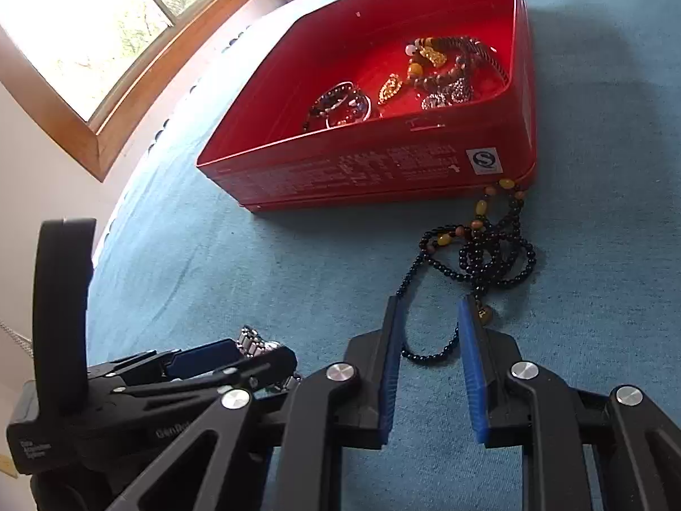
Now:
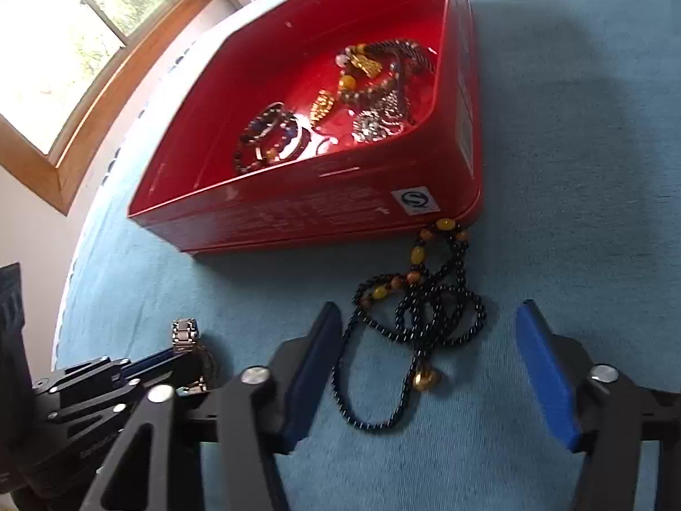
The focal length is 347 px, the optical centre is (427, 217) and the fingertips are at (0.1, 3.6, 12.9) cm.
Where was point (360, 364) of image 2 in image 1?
[420, 302]
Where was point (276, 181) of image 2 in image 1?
[364, 134]
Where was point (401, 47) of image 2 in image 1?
[466, 43]
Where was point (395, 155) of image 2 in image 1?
[473, 118]
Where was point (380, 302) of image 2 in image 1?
[443, 247]
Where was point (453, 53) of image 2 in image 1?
[521, 44]
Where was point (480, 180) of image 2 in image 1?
[535, 153]
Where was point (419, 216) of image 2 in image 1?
[485, 176]
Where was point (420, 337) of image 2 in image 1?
[478, 276]
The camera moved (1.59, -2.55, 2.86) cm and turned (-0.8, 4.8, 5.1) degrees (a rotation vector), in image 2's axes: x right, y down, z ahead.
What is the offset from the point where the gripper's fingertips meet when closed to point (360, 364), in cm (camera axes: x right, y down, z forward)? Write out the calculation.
Match in image 1: (420, 302)
Lens distortion: too large to triangulate
Estimated depth ≈ 14.9 cm
Right of the camera ≈ -3.1 cm
Down from the camera ≈ 6.8 cm
Offset = (right, down, depth) − fingertips = (-3.1, 6.8, 14.9) − (0.1, 3.6, 12.9) = (-3.2, 3.2, 2.0) cm
Between the fingers? no
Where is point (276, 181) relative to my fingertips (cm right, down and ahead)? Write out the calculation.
Match in image 1: (364, 134)
Lens distortion: too large to triangulate
Estimated depth ≈ 13.2 cm
Right of the camera ≈ -6.2 cm
Down from the camera ≈ -1.5 cm
Offset = (right, down, depth) − fingertips = (-6.2, -1.5, 13.2) − (0.1, 3.6, 12.9) = (-6.3, -5.1, 0.3) cm
Between the fingers? no
